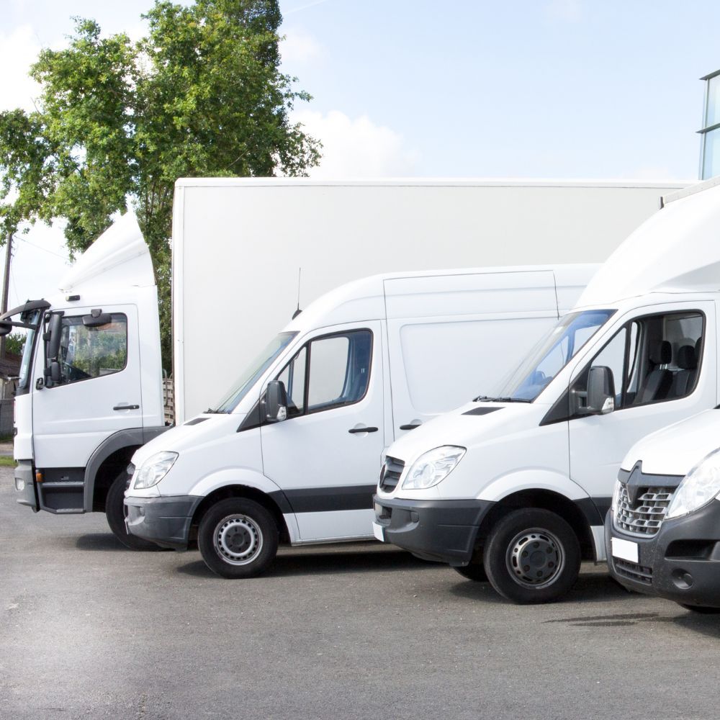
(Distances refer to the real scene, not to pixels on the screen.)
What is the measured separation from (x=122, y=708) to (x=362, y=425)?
4.53m

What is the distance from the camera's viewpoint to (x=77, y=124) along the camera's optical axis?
95.3ft

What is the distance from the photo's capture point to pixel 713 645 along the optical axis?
6230 millimetres

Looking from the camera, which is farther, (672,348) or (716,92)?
(716,92)

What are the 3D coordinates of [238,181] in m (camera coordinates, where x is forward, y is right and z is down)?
(11.70, -1.26, -1.85)

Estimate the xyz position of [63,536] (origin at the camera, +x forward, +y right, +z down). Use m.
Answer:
(13.12, -3.45, 2.05)

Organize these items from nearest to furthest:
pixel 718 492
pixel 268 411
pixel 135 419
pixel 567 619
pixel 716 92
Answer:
pixel 718 492
pixel 567 619
pixel 268 411
pixel 135 419
pixel 716 92

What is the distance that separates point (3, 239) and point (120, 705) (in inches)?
1139

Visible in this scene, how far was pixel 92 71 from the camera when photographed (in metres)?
29.4

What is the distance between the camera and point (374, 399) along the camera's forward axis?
31.1 feet

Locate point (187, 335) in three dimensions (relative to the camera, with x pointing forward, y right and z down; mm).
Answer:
(11203, -1710, -246)

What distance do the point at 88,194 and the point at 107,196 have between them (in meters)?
0.52

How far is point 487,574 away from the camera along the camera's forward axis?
767cm

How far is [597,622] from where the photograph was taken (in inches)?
278

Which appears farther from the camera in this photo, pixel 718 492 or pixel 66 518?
pixel 66 518

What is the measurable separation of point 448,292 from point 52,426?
459 centimetres

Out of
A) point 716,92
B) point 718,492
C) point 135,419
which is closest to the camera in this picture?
point 718,492

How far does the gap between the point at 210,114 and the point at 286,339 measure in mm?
21208

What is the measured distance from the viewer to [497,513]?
7805 millimetres

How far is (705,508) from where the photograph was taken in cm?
571

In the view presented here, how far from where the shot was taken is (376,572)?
973cm

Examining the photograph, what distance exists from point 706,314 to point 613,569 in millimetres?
2261
